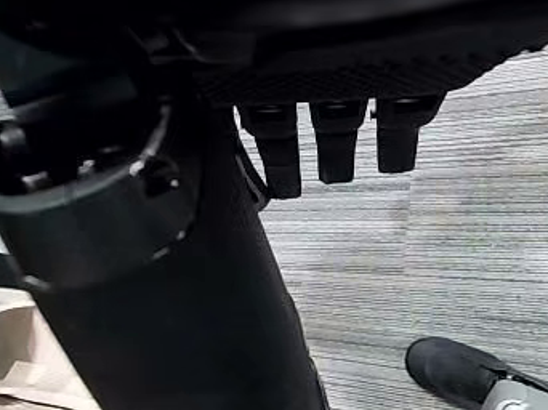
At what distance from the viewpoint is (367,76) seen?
0.067 metres

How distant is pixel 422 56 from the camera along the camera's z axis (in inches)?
2.40

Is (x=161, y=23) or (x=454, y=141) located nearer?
(x=161, y=23)

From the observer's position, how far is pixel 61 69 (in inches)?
2.29

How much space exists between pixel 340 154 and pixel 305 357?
7.9 centimetres

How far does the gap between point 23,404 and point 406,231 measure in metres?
0.468

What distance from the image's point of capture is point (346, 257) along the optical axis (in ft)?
2.149

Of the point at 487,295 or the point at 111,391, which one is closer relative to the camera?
the point at 111,391

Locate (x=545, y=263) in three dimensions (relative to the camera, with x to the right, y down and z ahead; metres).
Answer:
(0.318, 0.068, 0.563)

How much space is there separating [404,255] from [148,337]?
1.938 feet

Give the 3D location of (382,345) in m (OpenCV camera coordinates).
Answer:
(0.136, 0.177, 0.606)

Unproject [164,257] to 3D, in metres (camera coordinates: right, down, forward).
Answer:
(-0.014, 0.007, 0.063)

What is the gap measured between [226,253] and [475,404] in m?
0.565

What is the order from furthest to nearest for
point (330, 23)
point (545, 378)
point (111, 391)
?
point (545, 378) > point (111, 391) > point (330, 23)

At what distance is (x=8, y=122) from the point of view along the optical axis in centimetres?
6.3

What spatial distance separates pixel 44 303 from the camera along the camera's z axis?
0.067 m

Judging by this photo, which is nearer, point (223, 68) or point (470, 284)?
point (223, 68)

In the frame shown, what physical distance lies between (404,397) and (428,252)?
0.182 m

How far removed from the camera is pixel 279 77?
65 mm

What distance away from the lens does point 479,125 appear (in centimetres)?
63.6

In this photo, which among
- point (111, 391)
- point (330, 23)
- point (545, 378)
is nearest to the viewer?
point (330, 23)

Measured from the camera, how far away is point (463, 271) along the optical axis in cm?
59.3
